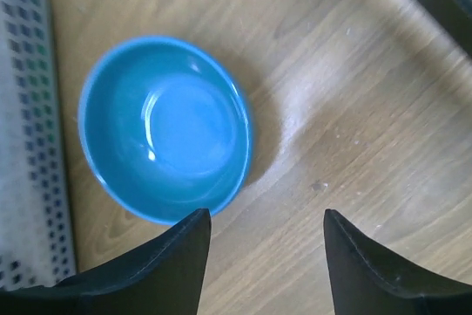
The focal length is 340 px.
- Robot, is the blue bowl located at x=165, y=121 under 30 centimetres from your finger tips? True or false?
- True.
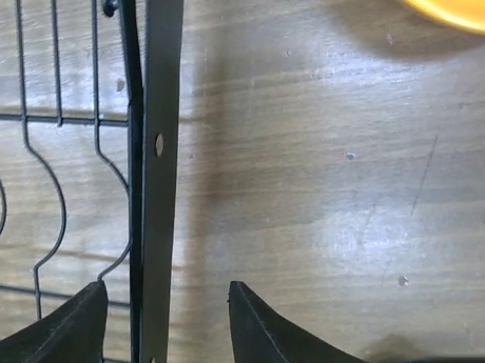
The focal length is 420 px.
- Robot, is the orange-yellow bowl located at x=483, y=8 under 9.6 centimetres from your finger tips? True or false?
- False.
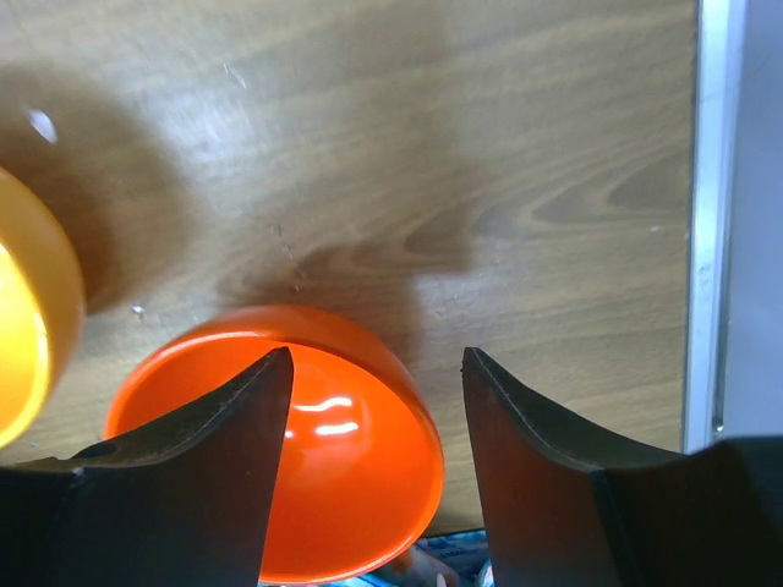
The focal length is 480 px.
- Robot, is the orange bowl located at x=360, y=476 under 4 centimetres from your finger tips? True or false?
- False.
